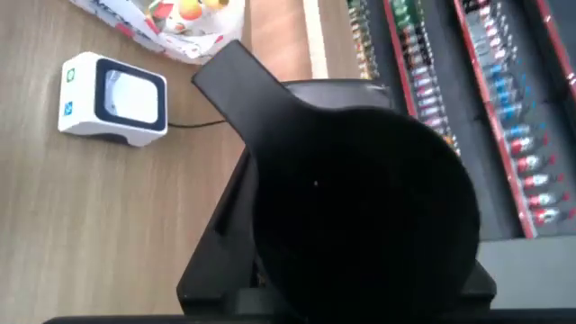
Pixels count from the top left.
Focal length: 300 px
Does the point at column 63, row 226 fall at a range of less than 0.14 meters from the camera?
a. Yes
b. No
b. No
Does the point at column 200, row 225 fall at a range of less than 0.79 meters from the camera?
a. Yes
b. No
a. Yes
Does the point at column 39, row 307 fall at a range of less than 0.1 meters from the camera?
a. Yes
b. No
b. No
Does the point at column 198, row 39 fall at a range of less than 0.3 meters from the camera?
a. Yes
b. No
b. No
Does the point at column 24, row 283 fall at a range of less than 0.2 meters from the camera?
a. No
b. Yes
a. No
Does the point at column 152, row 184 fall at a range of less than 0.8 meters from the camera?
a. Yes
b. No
a. Yes
